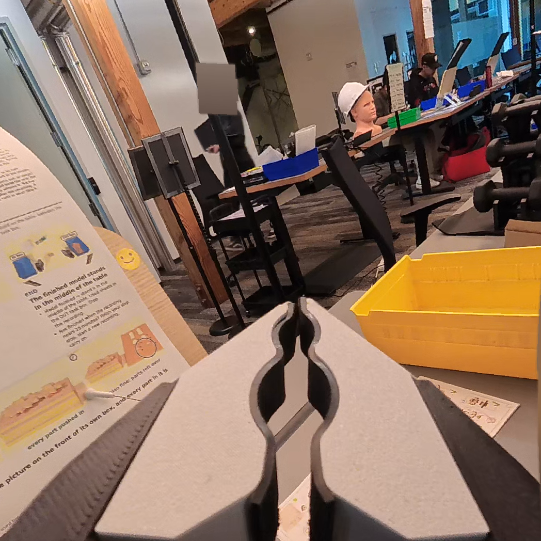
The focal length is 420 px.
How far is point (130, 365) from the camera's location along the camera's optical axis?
0.436m

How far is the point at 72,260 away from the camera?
44.4cm

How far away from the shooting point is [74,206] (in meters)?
0.466

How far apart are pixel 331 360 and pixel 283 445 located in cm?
48.1

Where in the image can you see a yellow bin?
(449, 312)

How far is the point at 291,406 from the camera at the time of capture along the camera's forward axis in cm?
61.0

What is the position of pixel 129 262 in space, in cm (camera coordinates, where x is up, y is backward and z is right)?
(0.2, -48.2, -15.4)

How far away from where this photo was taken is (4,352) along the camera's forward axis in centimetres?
38.3

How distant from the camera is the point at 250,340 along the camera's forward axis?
11.0 cm

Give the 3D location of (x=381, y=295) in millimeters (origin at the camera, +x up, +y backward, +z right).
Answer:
(-48, -690, 189)

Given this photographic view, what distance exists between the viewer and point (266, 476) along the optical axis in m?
0.069

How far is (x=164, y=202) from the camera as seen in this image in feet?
10.903
